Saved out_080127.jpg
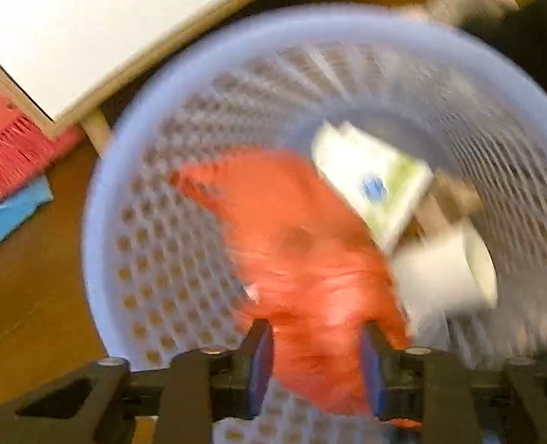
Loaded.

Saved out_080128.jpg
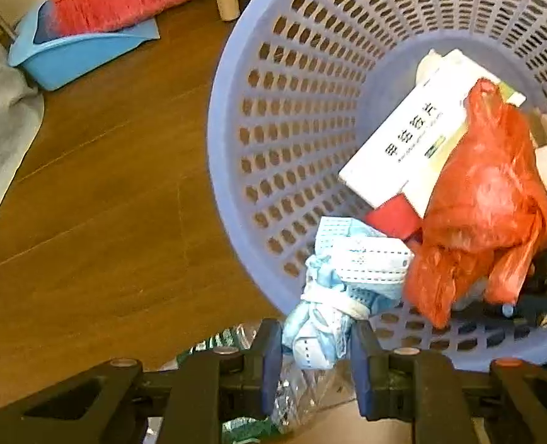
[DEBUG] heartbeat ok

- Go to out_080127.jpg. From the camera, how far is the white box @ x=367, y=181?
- 30.6 cm.
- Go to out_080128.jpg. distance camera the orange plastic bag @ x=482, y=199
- 22.3 cm.
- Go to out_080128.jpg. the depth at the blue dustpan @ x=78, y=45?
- 68.5 cm.
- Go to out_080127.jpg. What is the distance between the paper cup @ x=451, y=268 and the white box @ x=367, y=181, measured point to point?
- 8.1 cm.
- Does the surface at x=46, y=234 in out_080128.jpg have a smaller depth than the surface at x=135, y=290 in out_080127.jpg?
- Nope.
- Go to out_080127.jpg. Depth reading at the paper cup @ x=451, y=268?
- 26.7 cm.
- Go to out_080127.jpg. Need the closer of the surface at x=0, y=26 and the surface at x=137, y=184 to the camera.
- The surface at x=137, y=184.
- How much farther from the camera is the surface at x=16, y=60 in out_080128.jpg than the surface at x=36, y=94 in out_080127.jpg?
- 16.7 cm.
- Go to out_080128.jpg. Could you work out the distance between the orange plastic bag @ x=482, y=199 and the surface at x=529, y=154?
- 4.4 cm.
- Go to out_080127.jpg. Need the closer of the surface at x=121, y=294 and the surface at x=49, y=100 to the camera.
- The surface at x=121, y=294.
